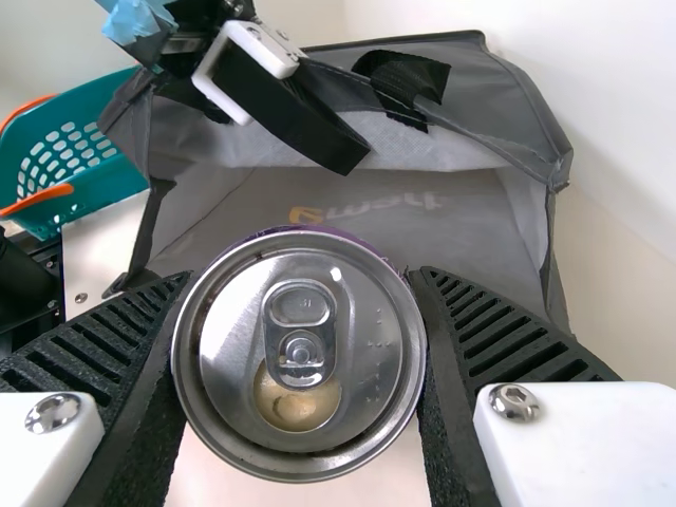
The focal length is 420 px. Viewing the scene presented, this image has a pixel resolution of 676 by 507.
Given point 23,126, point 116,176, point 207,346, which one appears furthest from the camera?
point 23,126

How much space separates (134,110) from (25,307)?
38.1cm

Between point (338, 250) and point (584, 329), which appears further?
point (584, 329)

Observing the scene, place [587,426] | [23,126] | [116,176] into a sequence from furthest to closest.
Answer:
[23,126] > [116,176] > [587,426]

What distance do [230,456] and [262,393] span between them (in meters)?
0.01

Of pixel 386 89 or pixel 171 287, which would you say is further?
pixel 386 89

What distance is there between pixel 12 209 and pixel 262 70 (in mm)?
486

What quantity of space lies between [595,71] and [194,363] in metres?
0.46

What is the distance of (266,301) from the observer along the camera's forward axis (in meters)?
0.09

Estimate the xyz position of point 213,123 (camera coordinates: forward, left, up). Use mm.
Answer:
(255, 77, 80)

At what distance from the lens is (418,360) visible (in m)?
0.09

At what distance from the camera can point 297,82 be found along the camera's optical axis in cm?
22.0

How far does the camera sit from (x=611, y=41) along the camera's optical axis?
36.8 cm

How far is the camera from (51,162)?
708 mm

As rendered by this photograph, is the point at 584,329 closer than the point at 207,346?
No

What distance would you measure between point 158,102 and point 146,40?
3.93 inches

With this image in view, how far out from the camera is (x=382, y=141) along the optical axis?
245 mm

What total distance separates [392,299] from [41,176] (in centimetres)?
81.4

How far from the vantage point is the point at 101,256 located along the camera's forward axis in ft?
1.72

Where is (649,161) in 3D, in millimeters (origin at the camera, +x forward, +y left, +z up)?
(384, -290, 86)

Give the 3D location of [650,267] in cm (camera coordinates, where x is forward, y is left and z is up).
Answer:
(40.9, -31.0, -1.5)

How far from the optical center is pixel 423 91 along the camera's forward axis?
8.26 inches

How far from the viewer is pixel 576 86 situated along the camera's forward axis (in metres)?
0.42
